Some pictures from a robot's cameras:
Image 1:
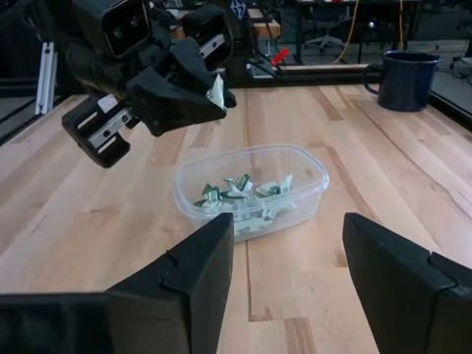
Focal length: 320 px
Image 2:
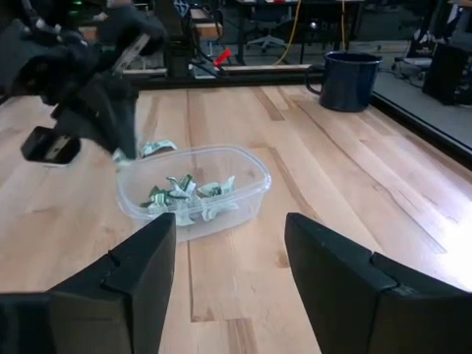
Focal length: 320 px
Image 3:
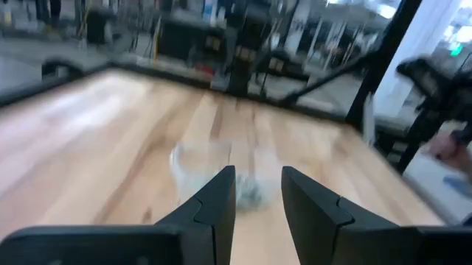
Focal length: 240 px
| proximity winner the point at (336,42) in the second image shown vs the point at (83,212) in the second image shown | the point at (83,212) in the second image shown |
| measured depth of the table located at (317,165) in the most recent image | 18.6 inches |
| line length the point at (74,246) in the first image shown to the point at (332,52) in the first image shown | 143.7 inches |
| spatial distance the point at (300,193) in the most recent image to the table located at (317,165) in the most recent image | 16.3 inches |
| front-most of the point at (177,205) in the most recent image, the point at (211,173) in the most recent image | the point at (177,205) in the most recent image |
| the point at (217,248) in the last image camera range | 2.4 inches |
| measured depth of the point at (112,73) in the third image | 25.9 inches |
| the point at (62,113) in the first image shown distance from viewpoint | 24.2 inches |
